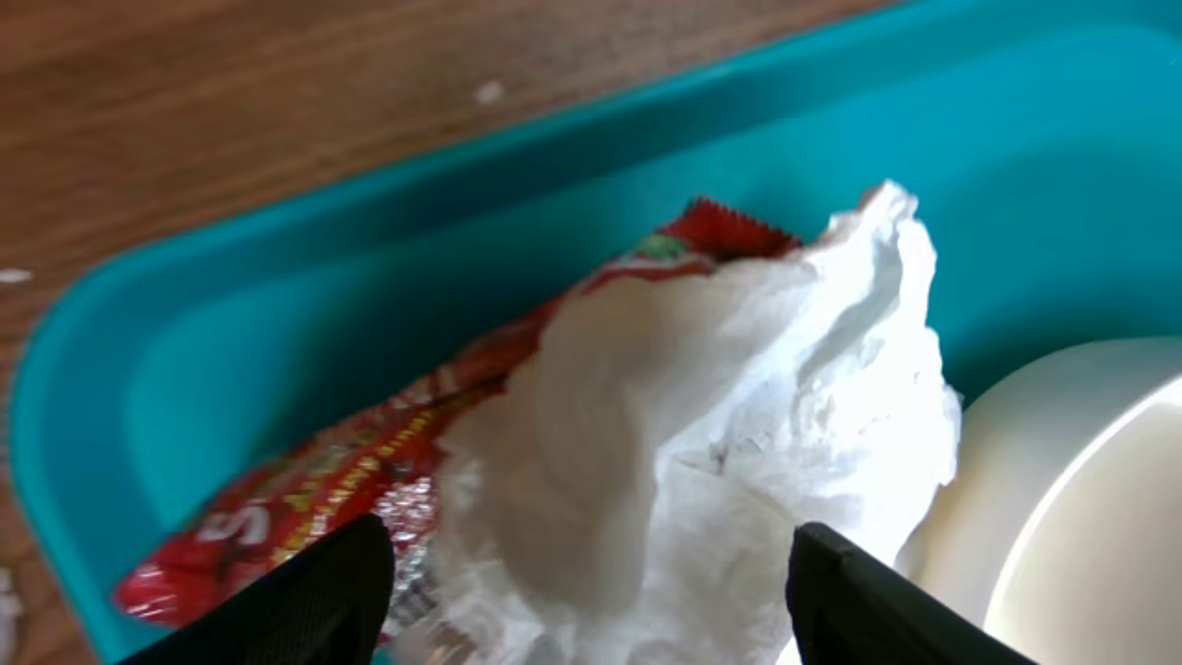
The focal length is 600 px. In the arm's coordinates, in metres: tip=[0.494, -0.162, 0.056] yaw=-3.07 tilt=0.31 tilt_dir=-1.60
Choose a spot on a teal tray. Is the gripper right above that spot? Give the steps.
Teal tray: at (248, 329)
Spot straight below the gripper: (586, 537)
Gap right in the picture ~ -0.079 m
Gap up in the picture ~ 0.028 m
Picture right, in the arm's axes = (cos(yaw), sin(yaw)) = (cos(-3.07), sin(-3.07)) = (-0.997, -0.072)
Picture up, in the arm's axes = (-sin(yaw), cos(yaw)) = (0.072, -0.997)
Move = gap right * picture right + gap up * picture up = -0.079 * (-0.997, -0.072) + 0.028 * (0.072, -0.997) = (0.081, -0.022) m
New position = tip + move = (0.494, -0.162) + (0.081, -0.022) = (0.575, -0.184) m
Length of the move = sqrt(0.081**2 + (-0.022)**2) = 0.084 m
Lined up (within 0.02 m)? 0.084 >= 0.02, so no
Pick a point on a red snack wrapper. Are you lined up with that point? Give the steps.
Red snack wrapper: at (359, 471)
Spot straight below the gripper: (586, 537)
Gap right in the picture ~ -0.043 m
Gap up in the picture ~ 0.004 m
Picture right, in the arm's axes = (cos(yaw), sin(yaw)) = (cos(-3.07), sin(-3.07)) = (-0.997, -0.072)
Picture up, in the arm's axes = (-sin(yaw), cos(yaw)) = (0.072, -0.997)
Move = gap right * picture right + gap up * picture up = -0.043 * (-0.997, -0.072) + 0.004 * (0.072, -0.997) = (0.043, -0.001) m
New position = tip + move = (0.494, -0.162) + (0.043, -0.001) = (0.537, -0.163) m
Length of the move = sqrt(0.043**2 + (-0.001)**2) = 0.043 m
Lined up (within 0.02 m)? 0.043 >= 0.02, so no
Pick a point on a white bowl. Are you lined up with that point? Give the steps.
White bowl: at (1053, 464)
Spot straight below the gripper: (586, 537)
Gap right in the picture ~ 0.087 m
Gap up in the picture ~ 0.009 m
Picture right, in the arm's axes = (cos(yaw), sin(yaw)) = (cos(-3.07), sin(-3.07)) = (-0.997, -0.072)
Picture up, in the arm's axes = (-sin(yaw), cos(yaw)) = (0.072, -0.997)
Move = gap right * picture right + gap up * picture up = 0.087 * (-0.997, -0.072) + 0.009 * (0.072, -0.997) = (-0.086, -0.015) m
New position = tip + move = (0.494, -0.162) + (-0.086, -0.015) = (0.408, -0.177) m
Length of the move = sqrt((-0.086)**2 + (-0.015)**2) = 0.087 m
Lined up (within 0.02 m)? 0.087 >= 0.02, so no
